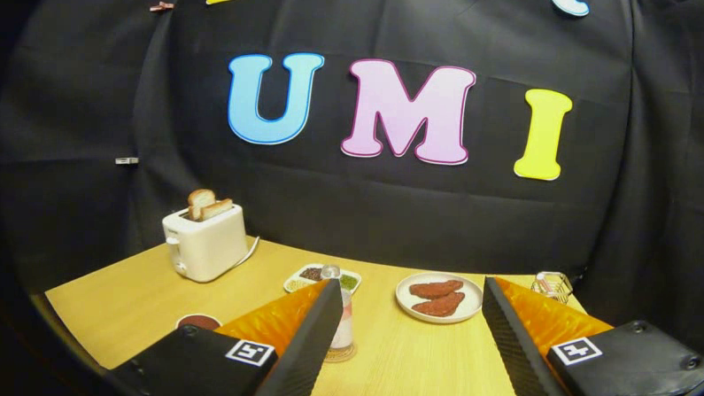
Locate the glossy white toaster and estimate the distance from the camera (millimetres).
(205, 240), 591 millimetres
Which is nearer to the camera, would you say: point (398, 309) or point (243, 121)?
point (398, 309)
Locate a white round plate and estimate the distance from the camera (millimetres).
(410, 303), 583 millimetres
